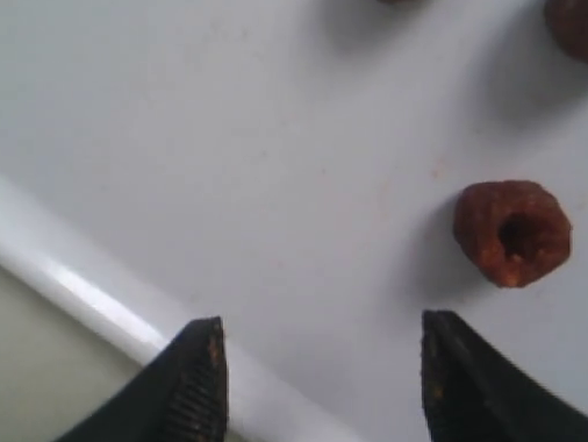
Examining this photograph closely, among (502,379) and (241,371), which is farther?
(241,371)

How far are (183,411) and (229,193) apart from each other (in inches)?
3.19

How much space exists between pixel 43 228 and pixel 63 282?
0.056 ft

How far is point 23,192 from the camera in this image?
0.568 feet

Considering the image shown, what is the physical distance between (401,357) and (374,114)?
0.07 metres

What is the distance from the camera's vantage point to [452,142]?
14.7cm

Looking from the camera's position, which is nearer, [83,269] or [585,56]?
[585,56]

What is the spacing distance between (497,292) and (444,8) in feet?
0.26

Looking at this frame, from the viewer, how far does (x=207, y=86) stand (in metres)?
0.15

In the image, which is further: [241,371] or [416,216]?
[241,371]

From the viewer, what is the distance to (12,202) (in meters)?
0.17

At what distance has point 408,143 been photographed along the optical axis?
149 millimetres

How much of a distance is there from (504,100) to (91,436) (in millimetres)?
117

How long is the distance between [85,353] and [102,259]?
0.117 ft

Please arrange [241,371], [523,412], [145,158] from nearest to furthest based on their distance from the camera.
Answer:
[523,412] → [145,158] → [241,371]

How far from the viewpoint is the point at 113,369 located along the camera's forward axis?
19.2 cm

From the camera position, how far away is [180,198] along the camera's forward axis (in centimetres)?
16.6

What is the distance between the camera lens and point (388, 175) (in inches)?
6.02

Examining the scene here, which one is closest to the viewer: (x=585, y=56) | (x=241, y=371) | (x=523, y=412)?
(x=523, y=412)

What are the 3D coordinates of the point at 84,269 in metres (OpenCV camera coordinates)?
(-0.063, 0.015, 0.177)

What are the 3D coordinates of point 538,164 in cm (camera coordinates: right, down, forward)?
(6.3, -1.5, 14.5)

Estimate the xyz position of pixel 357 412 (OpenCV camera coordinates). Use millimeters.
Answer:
(20, 61, 184)

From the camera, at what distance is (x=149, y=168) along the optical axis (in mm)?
164
